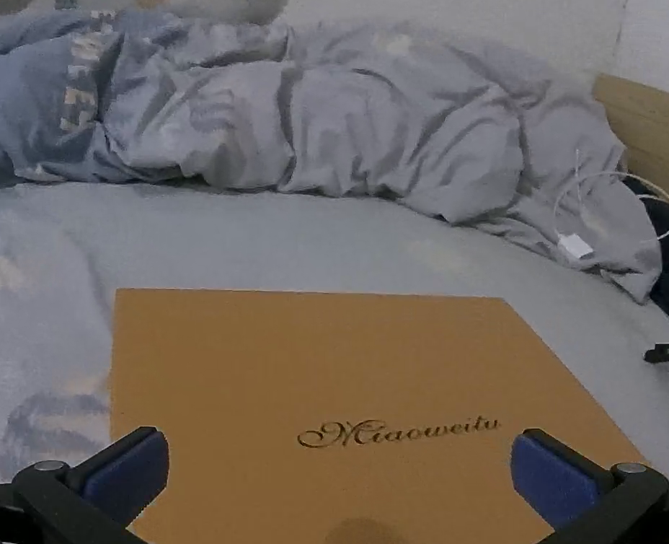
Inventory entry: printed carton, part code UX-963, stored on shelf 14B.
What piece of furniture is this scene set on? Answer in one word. Bed
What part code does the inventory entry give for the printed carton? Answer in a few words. Part code UX-963
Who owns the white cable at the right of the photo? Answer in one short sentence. I can't tell from the photo who owns the cable.
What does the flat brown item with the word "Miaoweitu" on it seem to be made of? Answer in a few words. Brown cardboard
How far do you reckon the spot at (x=606, y=301) is from the flat orange-brown mat at (x=329, y=376)? 649 millimetres
